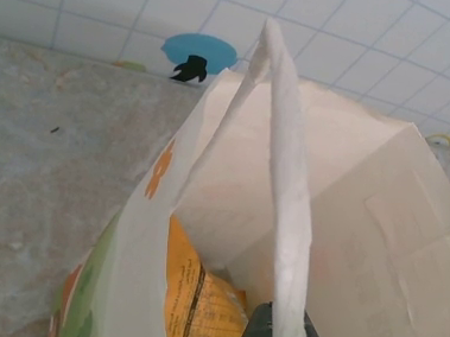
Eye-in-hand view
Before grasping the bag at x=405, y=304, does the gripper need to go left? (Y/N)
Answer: N.
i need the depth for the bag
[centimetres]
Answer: 25.0cm.
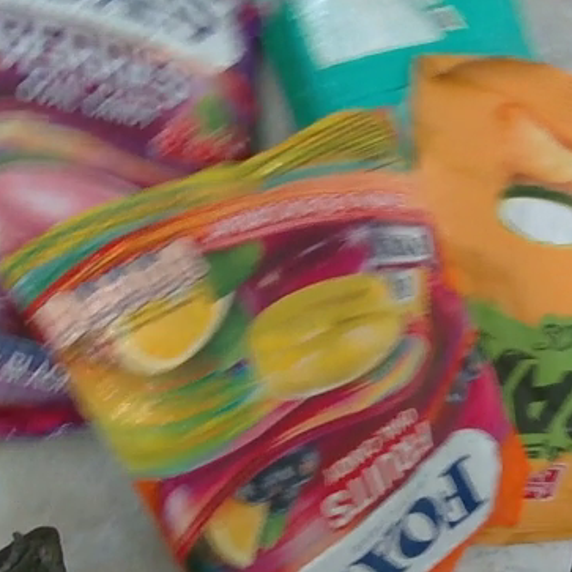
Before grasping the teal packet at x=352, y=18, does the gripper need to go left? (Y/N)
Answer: N.
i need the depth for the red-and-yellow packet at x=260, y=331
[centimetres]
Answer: 16.6cm.
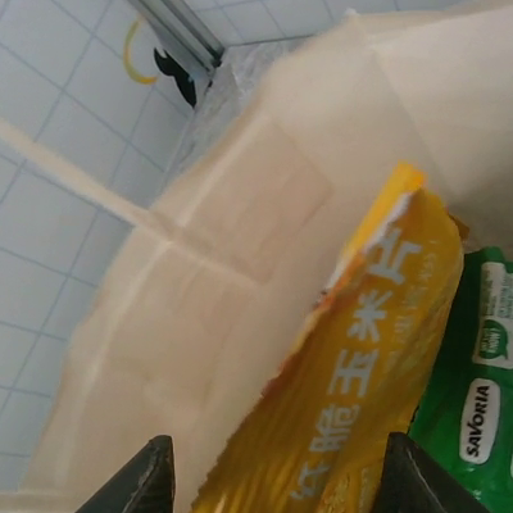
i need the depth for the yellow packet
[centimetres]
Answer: 9.2cm.
